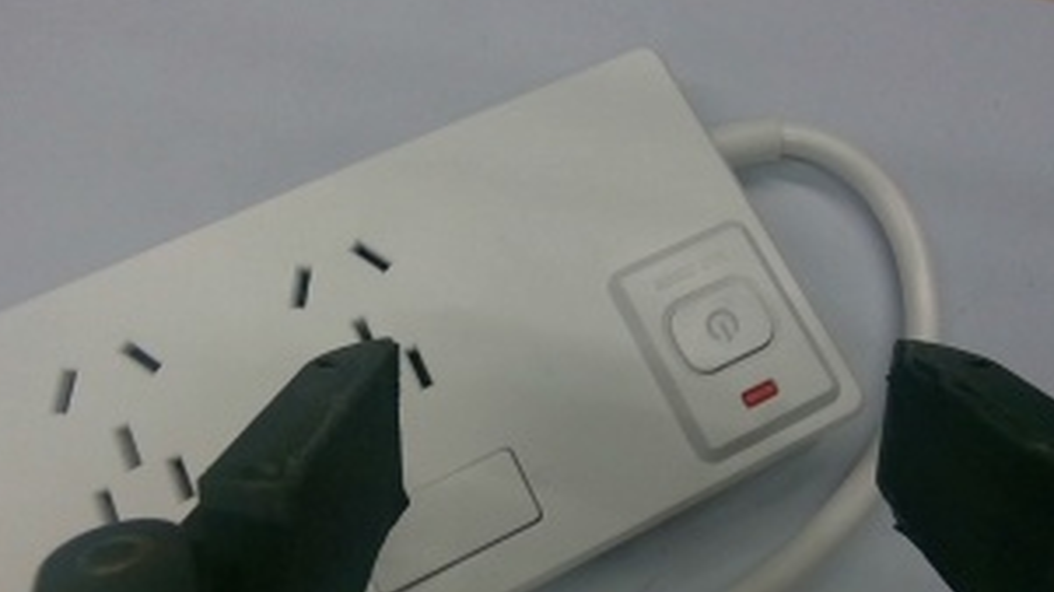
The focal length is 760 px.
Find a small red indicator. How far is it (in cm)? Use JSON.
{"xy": [768, 387], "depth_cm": 13.3}
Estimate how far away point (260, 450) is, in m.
0.07
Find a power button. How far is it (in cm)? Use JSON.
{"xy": [719, 327], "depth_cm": 13.6}
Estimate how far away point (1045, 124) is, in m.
0.18
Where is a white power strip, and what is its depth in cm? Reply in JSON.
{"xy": [541, 246], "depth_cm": 14.2}
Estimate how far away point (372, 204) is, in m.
0.14
